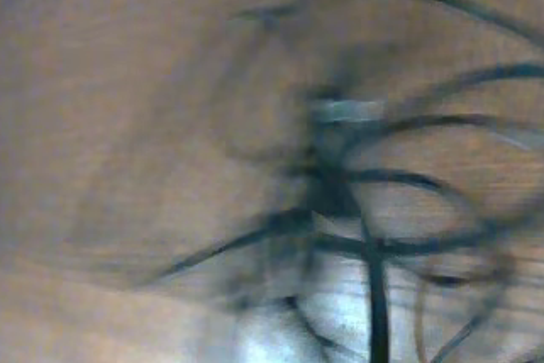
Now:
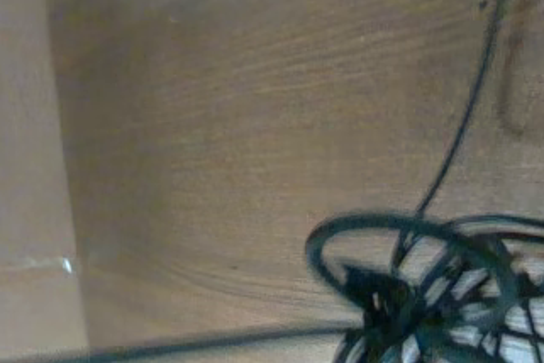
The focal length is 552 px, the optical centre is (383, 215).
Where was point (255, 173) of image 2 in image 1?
[77, 139]
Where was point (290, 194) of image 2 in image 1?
[113, 157]
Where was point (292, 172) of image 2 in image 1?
[112, 134]
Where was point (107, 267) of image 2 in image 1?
out of view
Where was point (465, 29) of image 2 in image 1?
out of view
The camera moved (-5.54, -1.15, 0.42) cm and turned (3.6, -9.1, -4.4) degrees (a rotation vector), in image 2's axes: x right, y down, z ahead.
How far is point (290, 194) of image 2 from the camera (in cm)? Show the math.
Same point in image 1: (113, 157)
Lens distortion: small
Corrected for the turn = (113, 157) rotated by (-3.6, 9.1, 4.4) degrees = (219, 178)
Disparity in x = 219 - 290 = -71 px
Pixels from centre = 219 - 383 = -164 px
Depth = (focal length * move right - pixels from centre * move ahead) / disparity = (552 * (-5.54) - (-164) * 0.42) / (-71) = (-3058.08 - (-68.88)) / (-71) = -2989.2 / (-71) = 42.1 cm
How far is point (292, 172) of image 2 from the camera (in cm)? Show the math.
Same point in image 1: (112, 134)
Lens distortion: small
Corrected for the turn = (112, 134) rotated by (-3.6, 9.1, 4.4) degrees = (220, 157)
Disparity in x = 220 - 292 = -72 px
Pixels from centre = 220 - 383 = -163 px
Depth = (focal length * move right - pixels from centre * move ahead) / disparity = (552 * (-5.54) - (-163) * 0.42) / (-72) = (-3058.08 - (-68.46)) / (-72) = -2989.62 / (-72) = 41.5 cm
